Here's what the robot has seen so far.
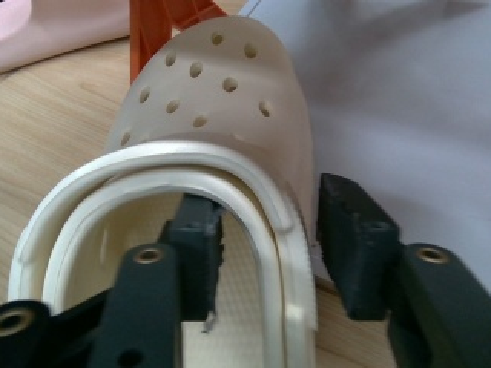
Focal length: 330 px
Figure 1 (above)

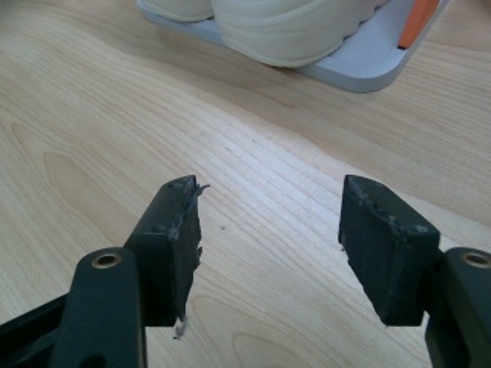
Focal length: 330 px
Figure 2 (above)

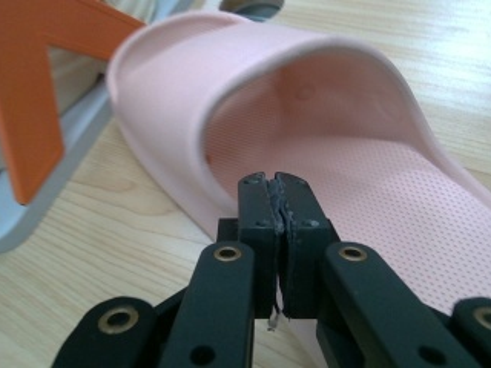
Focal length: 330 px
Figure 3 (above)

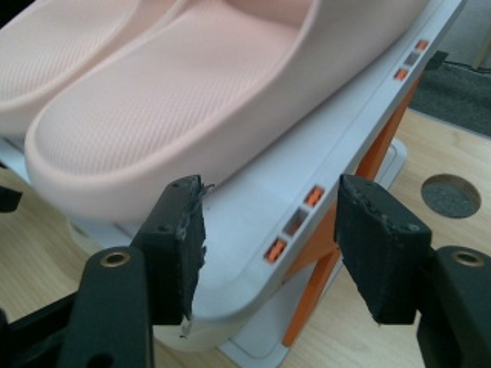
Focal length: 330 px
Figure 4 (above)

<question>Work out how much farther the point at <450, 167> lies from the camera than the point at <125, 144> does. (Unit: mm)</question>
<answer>Approximately 195 mm.</answer>
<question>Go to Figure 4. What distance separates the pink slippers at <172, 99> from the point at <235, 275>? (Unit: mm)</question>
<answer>Approximately 80 mm.</answer>
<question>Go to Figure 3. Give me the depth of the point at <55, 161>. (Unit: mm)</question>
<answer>Approximately 190 mm.</answer>
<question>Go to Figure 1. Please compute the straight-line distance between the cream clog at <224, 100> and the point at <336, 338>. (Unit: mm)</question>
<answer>Approximately 120 mm.</answer>
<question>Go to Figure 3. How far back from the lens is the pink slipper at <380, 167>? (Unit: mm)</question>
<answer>Approximately 153 mm.</answer>
